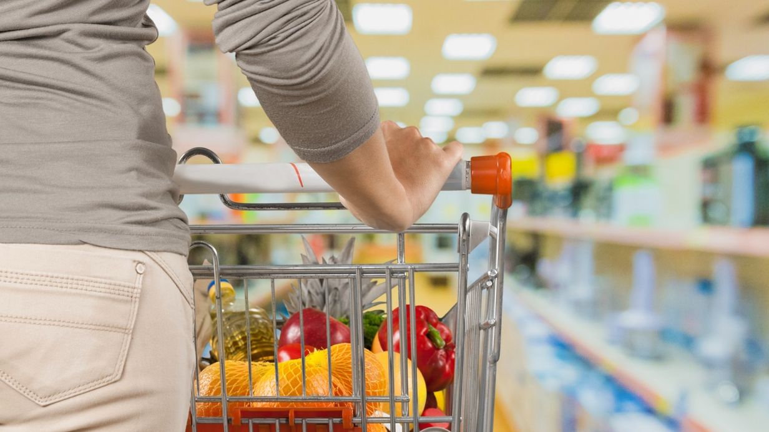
distance pixel <155, 240> to the orange located at <294, 383>:
393mm
camera-to-bottle of cooking oil located at <240, 327> distance:
1448mm
3D distance between the red bell pepper located at <426, 346> and pixel <42, 166>:
616mm
the red bell pepper located at <426, 346>/pixel <42, 166> closer to camera:
pixel <42, 166>
